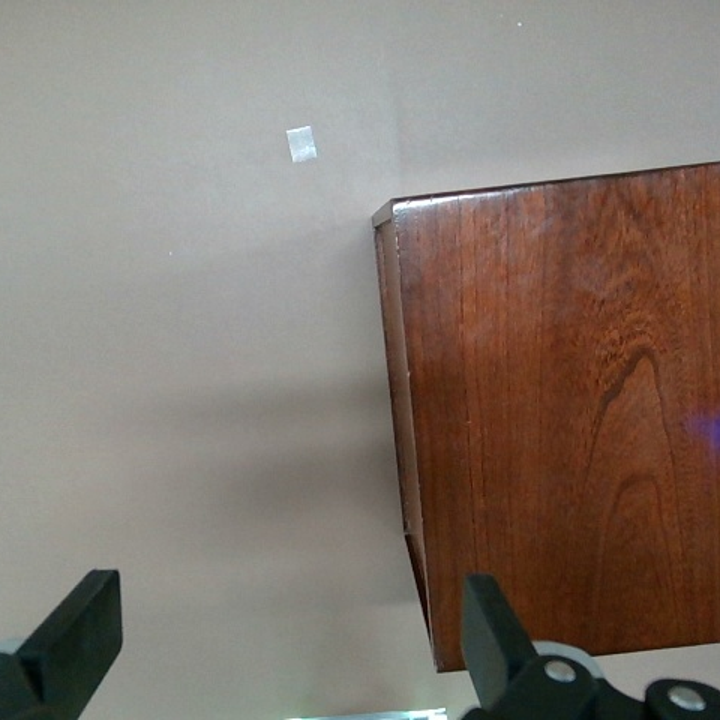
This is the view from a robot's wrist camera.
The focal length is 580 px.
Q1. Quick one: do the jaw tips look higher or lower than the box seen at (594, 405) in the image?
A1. In the image, the jaw tips appear lower than the box seen at (594, 405).

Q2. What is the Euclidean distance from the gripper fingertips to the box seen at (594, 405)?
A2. The gap is 29.4 cm.

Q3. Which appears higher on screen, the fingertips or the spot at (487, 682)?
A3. In the image, the fingertips appear higher than the spot at (487, 682).

